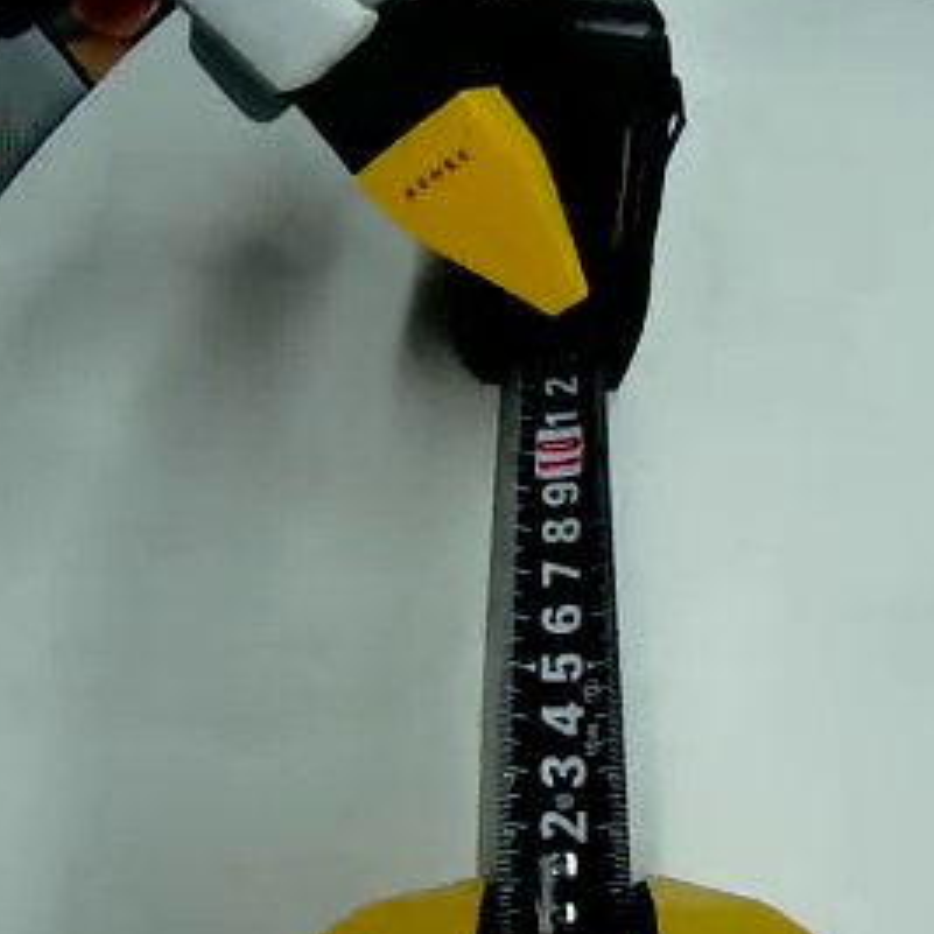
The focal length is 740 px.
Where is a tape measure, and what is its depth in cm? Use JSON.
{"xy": [554, 753], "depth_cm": 12.3}
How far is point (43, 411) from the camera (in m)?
0.18
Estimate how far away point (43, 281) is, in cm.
21.0
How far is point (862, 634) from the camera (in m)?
0.16
